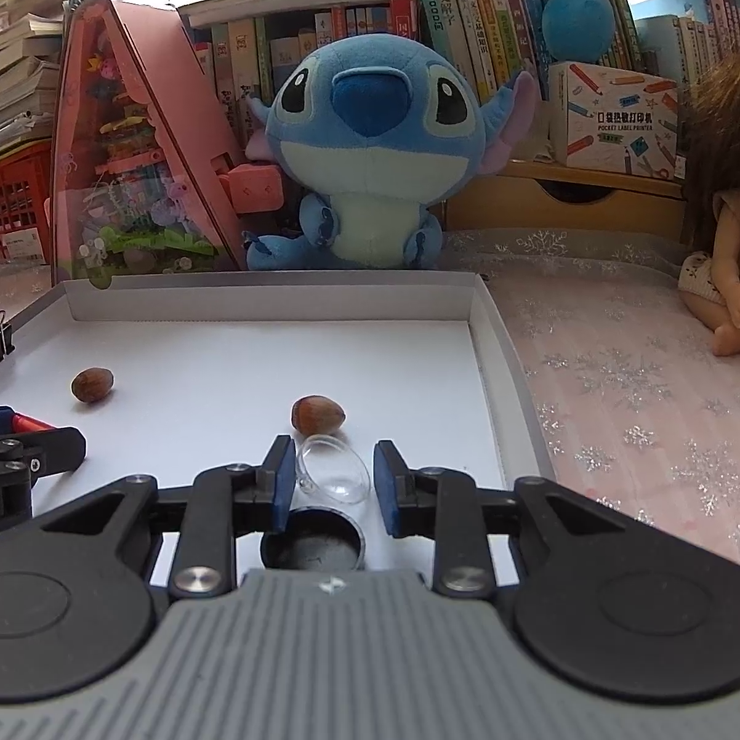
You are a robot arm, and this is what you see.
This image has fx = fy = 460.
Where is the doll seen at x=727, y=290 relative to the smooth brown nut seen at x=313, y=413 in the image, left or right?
right
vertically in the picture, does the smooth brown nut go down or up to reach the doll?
up
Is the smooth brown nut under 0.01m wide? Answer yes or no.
no
